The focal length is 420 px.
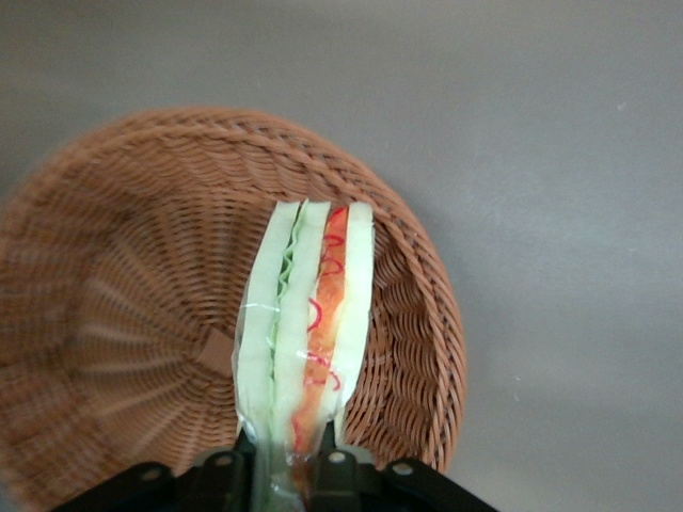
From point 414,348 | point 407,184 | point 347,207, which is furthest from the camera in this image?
point 407,184

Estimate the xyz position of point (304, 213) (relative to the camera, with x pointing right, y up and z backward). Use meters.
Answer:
(-0.016, 0.019, -0.168)

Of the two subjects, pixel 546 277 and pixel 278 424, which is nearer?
pixel 278 424

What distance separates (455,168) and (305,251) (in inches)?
5.67

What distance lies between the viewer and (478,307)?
27.0 cm

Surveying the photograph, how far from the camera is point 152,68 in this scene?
267 millimetres

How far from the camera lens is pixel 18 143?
0.911 ft

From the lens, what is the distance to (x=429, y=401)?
0.23 m

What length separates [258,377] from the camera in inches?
5.47

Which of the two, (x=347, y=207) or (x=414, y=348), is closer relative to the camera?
(x=347, y=207)

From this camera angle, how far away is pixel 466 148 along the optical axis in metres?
0.26

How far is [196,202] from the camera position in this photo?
25.7 cm

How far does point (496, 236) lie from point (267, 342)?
179 millimetres

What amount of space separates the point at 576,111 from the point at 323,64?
0.523 feet

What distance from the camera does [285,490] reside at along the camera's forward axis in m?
0.13

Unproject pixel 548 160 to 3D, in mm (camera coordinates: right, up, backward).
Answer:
(127, 63, -257)

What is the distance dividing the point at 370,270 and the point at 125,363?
20.3 centimetres

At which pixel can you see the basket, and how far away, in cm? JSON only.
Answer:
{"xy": [129, 267], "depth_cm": 26.5}

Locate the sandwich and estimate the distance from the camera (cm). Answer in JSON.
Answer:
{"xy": [308, 309], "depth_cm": 14.7}
